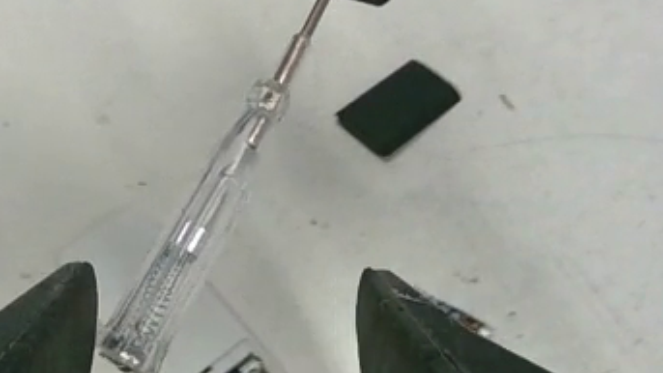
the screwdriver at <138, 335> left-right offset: left by 0.016 m
